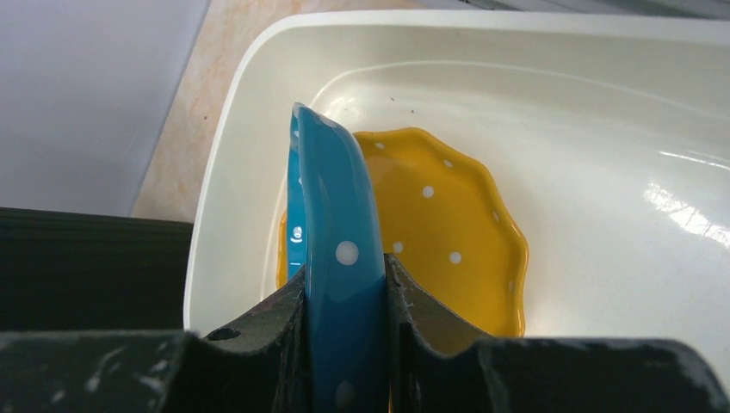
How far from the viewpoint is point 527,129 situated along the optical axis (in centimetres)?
22.9

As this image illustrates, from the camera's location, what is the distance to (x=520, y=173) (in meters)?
0.23

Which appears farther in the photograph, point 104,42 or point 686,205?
point 104,42

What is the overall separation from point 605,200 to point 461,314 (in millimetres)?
106

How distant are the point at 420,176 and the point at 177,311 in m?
0.25

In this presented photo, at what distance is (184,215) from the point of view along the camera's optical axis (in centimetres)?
43.5

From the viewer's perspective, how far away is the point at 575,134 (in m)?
0.21

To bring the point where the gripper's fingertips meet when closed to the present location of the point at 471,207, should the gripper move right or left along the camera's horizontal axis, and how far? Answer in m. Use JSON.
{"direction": "right", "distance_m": 0.071}

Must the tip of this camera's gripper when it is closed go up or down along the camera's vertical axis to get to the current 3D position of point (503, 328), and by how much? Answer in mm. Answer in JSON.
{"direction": "down", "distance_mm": 51}

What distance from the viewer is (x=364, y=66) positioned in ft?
0.88

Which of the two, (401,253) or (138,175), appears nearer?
(401,253)

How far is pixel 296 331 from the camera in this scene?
7.5cm

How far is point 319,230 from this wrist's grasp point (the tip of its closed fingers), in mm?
47

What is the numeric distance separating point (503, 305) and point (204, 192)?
225mm

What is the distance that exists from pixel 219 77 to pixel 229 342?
40.7 centimetres

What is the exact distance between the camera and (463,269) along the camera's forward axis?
0.774ft

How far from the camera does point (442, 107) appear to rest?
26.0 cm

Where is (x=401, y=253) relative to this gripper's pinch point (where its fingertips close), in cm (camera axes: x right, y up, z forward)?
(2.9, -1.0, 10.6)

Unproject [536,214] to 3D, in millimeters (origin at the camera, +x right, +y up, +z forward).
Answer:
(104, -3, 225)

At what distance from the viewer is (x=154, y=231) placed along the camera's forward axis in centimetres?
36.0

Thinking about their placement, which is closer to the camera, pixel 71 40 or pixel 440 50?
pixel 440 50

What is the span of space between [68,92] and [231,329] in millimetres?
482

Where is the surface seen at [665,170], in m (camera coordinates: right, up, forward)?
(0.156, 0.020, 0.191)

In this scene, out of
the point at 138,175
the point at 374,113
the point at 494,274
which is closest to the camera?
the point at 494,274

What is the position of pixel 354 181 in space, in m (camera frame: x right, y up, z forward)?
(-0.003, 0.008, 0.112)

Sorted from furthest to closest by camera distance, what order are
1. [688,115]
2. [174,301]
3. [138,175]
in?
1. [138,175]
2. [174,301]
3. [688,115]

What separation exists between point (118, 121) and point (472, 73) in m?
0.45
